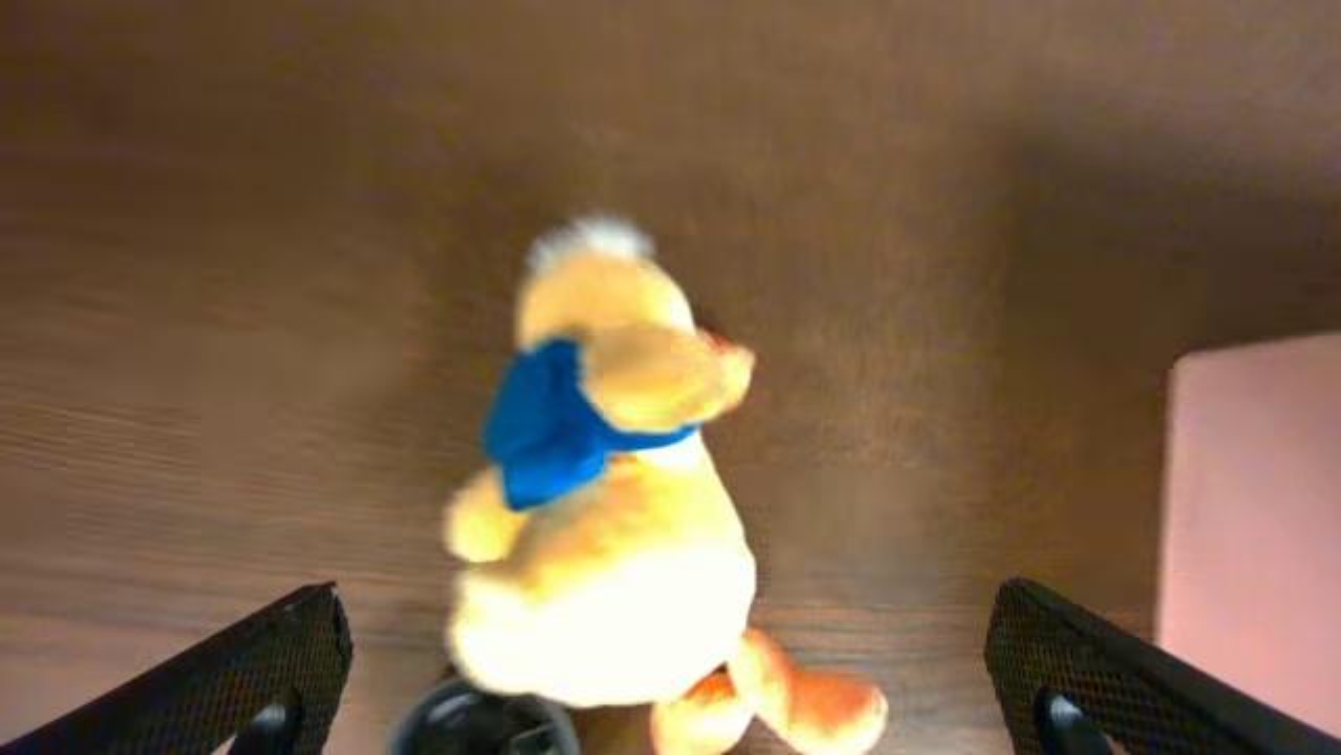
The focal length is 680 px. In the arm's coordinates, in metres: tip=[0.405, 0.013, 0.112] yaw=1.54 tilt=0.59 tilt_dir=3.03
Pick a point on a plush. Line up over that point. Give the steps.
Plush: at (594, 531)
Spot straight below the gripper: (653, 560)
Gap right in the picture ~ -0.014 m
Gap up in the picture ~ 0.007 m
Picture right, in the arm's axes = (cos(yaw), sin(yaw)) = (cos(1.54), sin(1.54)) = (0.031, 1.000)
Picture up, in the arm's axes = (-sin(yaw), cos(yaw)) = (-1.000, 0.031)
Move = gap right * picture right + gap up * picture up = -0.014 * (0.031, 1.000) + 0.007 * (-1.000, 0.031) = (-0.007, -0.014) m
New position = tip + move = (0.405, 0.013) + (-0.007, -0.014) = (0.398, -0.001) m
Distance to move = sqrt((-0.007)**2 + (-0.014)**2) = 0.016 m
Lined up to begin with (within 0.02 m)? 0.016 < 0.02, so yes
